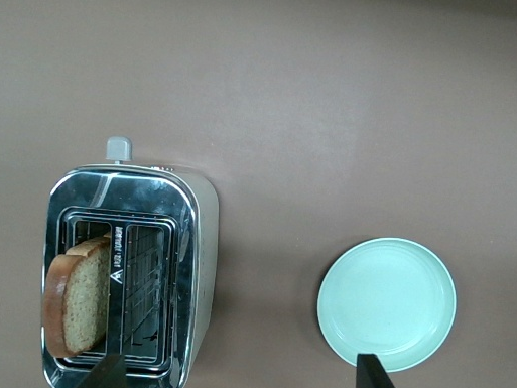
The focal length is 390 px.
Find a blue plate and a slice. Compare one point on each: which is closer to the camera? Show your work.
Blue plate: pixel (388, 297), depth ≈ 57.0 cm
Slice: pixel (77, 284), depth ≈ 35.7 cm
Compare the depths: 35.7 < 57.0
Answer: slice
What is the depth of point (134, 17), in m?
0.53
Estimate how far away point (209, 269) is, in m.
0.49
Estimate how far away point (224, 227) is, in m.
0.56
